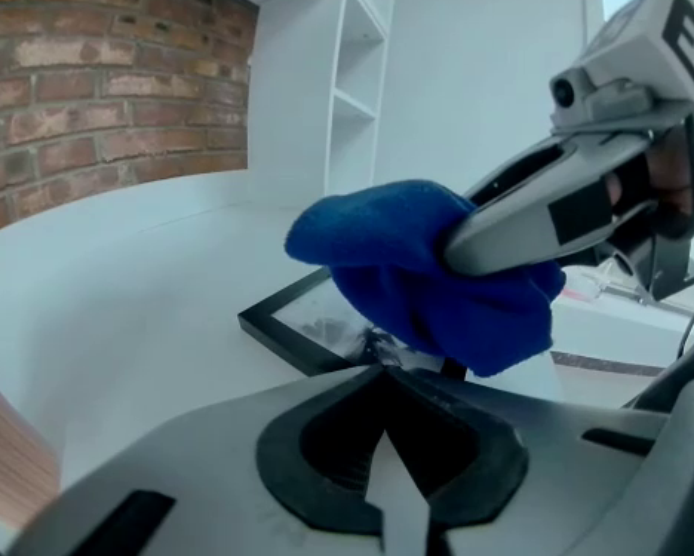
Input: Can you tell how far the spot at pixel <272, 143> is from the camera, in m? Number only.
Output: 0.443
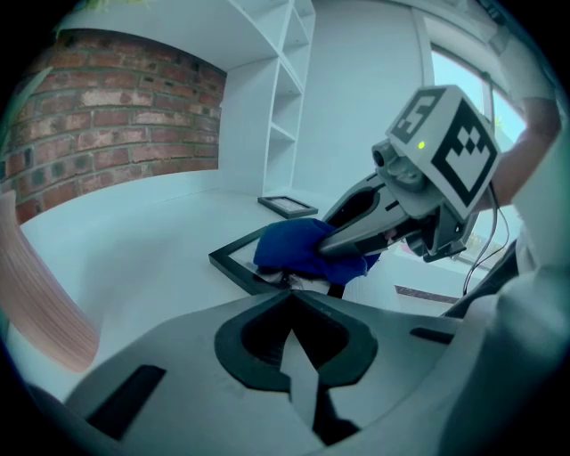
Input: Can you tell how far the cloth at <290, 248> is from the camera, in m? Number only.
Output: 0.139
